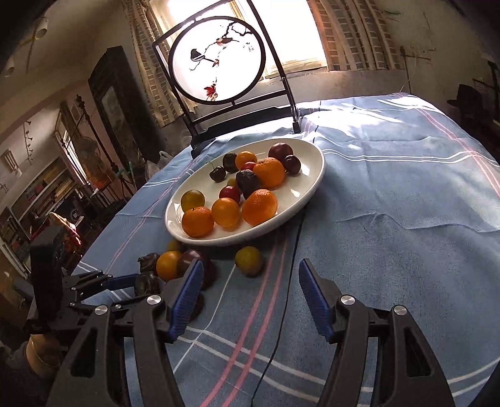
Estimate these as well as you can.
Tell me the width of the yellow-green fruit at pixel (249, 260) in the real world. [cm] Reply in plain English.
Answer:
To grasp the yellow-green fruit at pixel (249, 260), the gripper must open about 2.6 centimetres.
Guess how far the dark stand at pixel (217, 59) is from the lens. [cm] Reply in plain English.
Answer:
Relative to the camera, the dark stand at pixel (217, 59) sits at a depth of 42.6 centimetres.
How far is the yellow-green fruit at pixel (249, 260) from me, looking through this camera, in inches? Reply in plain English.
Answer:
The yellow-green fruit at pixel (249, 260) has a depth from the camera of 7.0 inches.
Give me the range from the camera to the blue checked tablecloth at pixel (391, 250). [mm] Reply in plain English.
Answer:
The distance from the camera to the blue checked tablecloth at pixel (391, 250) is 135 millimetres.
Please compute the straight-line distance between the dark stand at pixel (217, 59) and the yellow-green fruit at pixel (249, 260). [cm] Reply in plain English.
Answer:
Measured point to point, the dark stand at pixel (217, 59) and the yellow-green fruit at pixel (249, 260) are 56.1 centimetres apart.
